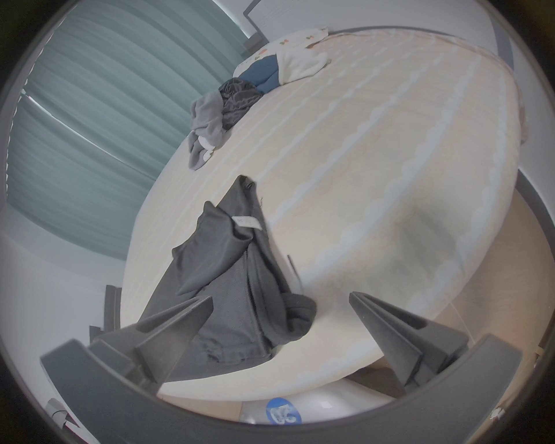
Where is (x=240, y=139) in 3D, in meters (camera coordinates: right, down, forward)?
(-0.085, -0.194, 0.319)

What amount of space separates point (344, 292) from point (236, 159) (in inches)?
11.45

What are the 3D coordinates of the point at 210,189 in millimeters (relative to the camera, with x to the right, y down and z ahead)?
(-142, -70, 299)

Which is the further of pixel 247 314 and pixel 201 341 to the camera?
pixel 201 341

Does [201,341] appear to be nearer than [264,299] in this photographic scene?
No

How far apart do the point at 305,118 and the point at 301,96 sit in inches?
4.10

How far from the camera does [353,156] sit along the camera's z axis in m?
0.146

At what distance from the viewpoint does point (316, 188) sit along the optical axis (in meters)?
0.159

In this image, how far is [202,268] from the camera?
7.27 inches

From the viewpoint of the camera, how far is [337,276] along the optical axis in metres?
0.116

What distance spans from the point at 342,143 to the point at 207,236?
0.222 metres

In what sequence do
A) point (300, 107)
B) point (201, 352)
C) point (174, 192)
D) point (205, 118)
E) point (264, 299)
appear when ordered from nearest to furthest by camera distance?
1. point (264, 299)
2. point (201, 352)
3. point (300, 107)
4. point (205, 118)
5. point (174, 192)

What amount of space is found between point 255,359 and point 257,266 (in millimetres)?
96

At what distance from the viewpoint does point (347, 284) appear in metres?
0.109

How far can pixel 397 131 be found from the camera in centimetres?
12.4

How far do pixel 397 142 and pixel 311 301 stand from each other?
18.1 centimetres

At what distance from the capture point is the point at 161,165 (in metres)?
1.301

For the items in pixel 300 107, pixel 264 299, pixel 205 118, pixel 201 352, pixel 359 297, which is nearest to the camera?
pixel 359 297

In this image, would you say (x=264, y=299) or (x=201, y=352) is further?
(x=201, y=352)

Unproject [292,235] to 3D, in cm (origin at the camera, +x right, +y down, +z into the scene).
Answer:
(1.6, 1.4, 15.3)

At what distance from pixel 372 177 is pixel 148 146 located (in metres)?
1.853

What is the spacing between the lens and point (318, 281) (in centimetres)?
12.2

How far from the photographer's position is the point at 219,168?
316 mm
